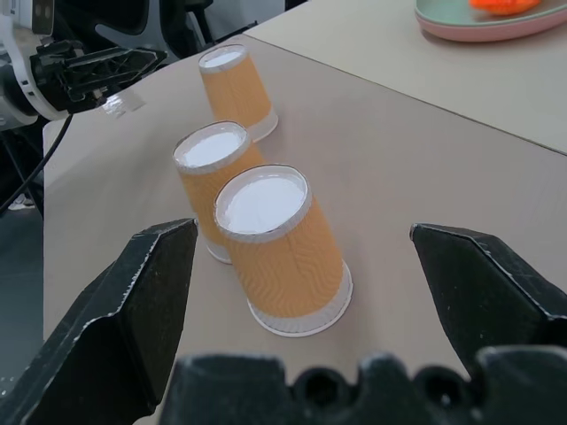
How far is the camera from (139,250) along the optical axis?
72mm

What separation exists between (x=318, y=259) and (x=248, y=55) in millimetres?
244

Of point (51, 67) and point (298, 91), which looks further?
point (298, 91)

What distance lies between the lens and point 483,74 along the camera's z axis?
35.3 cm

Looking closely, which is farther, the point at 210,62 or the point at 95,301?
the point at 210,62

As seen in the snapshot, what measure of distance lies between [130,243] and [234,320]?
16.6 cm

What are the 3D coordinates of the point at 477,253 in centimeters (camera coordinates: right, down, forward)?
(4.1, 0.9, 7.3)

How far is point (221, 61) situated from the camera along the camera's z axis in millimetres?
335

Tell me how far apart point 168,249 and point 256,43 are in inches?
24.24

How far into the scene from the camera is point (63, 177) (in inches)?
17.34

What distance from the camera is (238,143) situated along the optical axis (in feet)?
0.732

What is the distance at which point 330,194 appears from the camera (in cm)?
28.9

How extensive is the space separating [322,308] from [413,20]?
464 mm

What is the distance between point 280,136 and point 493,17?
285 mm

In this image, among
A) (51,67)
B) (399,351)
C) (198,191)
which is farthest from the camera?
(51,67)

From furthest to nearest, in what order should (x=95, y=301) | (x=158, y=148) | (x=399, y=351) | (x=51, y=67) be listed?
(x=158, y=148)
(x=51, y=67)
(x=399, y=351)
(x=95, y=301)

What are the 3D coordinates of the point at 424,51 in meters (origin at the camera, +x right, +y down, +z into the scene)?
(0.174, -0.189, 0.421)

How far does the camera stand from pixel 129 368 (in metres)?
0.063

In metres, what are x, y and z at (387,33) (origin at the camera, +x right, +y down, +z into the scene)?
(0.151, -0.246, 0.489)

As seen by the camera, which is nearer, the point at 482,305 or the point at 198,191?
the point at 482,305

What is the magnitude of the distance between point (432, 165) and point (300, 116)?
16.3 centimetres

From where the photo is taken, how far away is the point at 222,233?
0.583 ft

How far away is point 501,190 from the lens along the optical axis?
0.245 metres
